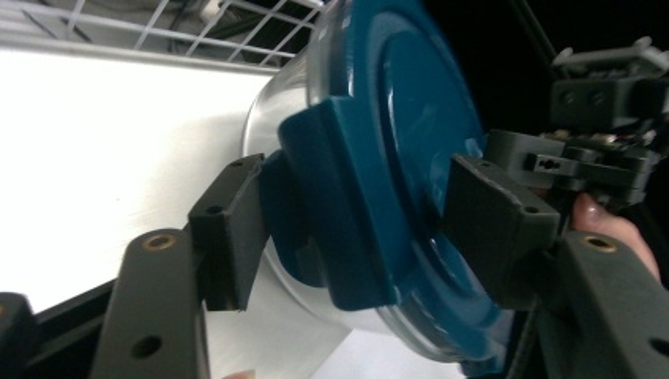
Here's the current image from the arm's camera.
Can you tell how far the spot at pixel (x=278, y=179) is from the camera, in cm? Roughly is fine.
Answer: 10 cm
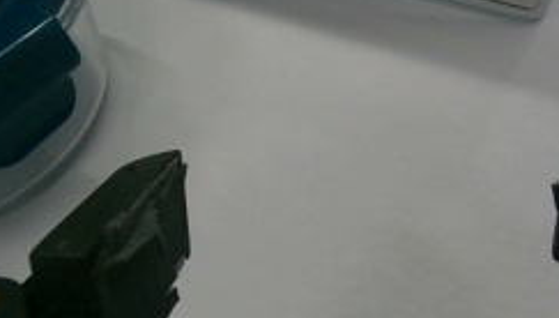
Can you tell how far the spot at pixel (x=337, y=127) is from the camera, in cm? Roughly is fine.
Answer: 20 cm
